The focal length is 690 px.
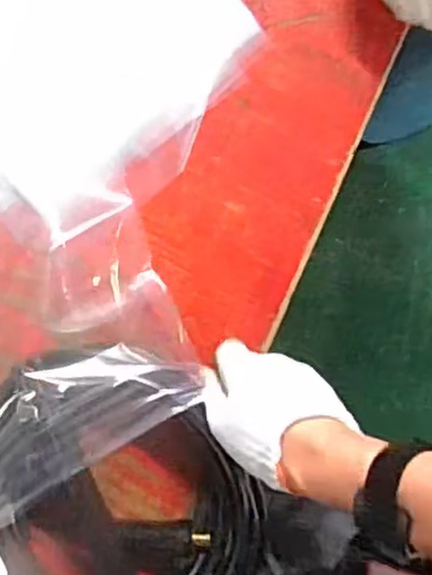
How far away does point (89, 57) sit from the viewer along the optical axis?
60.2 cm

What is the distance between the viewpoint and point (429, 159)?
57.80 inches

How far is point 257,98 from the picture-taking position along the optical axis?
2.090 feet

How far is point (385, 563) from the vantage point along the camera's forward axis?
0.50 m

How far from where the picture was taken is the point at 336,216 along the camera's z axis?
1441 mm

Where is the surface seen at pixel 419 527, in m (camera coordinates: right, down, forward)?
(0.117, 0.138, 0.452)

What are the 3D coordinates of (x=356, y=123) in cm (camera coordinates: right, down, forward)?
(13.1, -15.8, 65.4)

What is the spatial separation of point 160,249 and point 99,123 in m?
0.13

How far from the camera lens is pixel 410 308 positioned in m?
1.52

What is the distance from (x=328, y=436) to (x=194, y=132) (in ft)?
0.94

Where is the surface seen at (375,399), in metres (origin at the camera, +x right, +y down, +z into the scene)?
(0.316, 0.217, 1.501)

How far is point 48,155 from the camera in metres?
0.60

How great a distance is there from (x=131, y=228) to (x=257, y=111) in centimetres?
16.3

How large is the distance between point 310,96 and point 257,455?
0.33 m

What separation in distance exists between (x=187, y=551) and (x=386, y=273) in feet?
3.29

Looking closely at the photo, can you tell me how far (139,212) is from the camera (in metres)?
0.60

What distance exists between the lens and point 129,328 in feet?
2.02

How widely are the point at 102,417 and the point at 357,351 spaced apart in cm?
100.3
